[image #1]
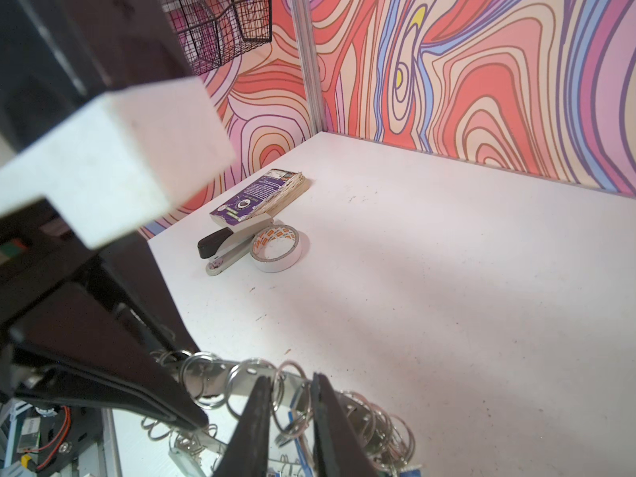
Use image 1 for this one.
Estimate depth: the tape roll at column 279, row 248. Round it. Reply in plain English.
I'd say 18 inches.
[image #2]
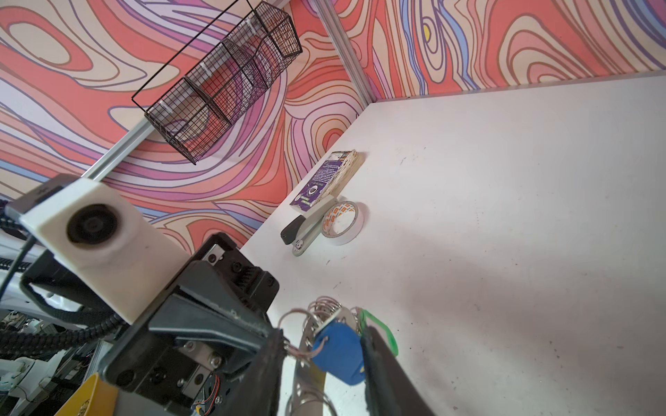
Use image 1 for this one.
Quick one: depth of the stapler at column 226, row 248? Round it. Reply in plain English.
18 inches, roughly.
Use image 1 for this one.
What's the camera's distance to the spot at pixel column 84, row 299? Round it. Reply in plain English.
Its depth is about 3 inches.
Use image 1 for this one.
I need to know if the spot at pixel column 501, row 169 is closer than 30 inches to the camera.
Yes
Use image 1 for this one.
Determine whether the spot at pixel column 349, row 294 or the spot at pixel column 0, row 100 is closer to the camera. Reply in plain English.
The spot at pixel column 0, row 100 is in front.
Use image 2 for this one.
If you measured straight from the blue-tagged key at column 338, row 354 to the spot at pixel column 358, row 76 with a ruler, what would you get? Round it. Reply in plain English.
My estimate is 33 inches.
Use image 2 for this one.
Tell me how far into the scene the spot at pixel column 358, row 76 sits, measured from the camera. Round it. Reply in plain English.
It's roughly 31 inches from the lens.
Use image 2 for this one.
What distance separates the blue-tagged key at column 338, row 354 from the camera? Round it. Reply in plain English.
Depth: 4 inches.
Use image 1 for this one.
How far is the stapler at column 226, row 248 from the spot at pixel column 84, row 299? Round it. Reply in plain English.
15 inches or so.
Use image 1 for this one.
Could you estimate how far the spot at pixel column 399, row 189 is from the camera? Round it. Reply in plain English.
Depth: 22 inches.
